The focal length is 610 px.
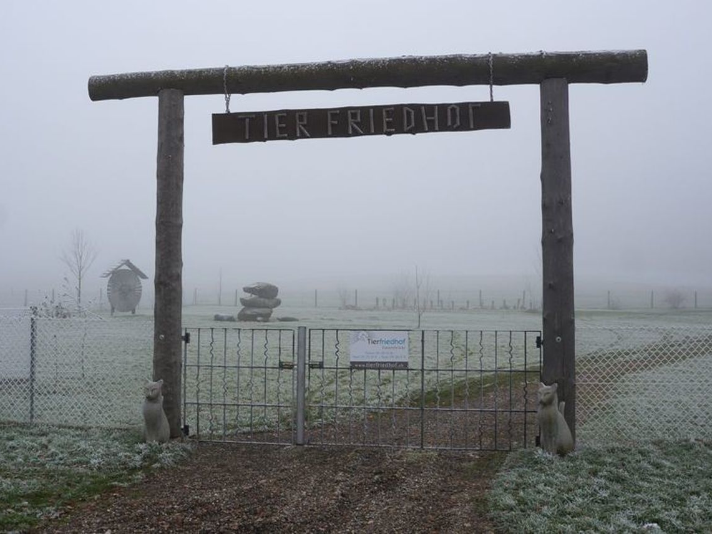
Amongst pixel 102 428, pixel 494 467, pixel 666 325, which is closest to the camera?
pixel 494 467

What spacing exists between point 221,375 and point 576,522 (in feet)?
30.5

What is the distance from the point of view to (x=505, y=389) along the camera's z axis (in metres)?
11.1

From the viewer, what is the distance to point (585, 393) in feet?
35.0

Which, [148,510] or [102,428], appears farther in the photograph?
[102,428]

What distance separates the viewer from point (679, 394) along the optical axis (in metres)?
8.96

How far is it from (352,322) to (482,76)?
24429 millimetres

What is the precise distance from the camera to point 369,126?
21.6ft

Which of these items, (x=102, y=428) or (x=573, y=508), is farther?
(x=102, y=428)

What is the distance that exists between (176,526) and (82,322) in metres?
5.23

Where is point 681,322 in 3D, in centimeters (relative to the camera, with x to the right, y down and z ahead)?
(1642, 278, 3078)

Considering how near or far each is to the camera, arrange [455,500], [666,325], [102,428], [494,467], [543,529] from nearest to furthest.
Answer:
[543,529] < [455,500] < [494,467] < [102,428] < [666,325]

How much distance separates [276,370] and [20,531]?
9257 millimetres

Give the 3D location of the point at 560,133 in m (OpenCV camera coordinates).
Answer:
(2.10, -1.38, 6.27)

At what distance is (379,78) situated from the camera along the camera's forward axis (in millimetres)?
6535

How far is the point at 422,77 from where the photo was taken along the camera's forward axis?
6499 mm

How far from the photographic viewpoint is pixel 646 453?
6179 millimetres

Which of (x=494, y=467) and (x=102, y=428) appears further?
(x=102, y=428)

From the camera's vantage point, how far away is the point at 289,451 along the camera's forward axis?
6538mm

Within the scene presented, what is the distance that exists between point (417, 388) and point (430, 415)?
232 cm

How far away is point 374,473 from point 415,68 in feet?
13.6

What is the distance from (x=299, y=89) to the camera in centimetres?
675

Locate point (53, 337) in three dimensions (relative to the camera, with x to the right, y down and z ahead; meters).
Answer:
(-4.48, 1.05, 8.91)
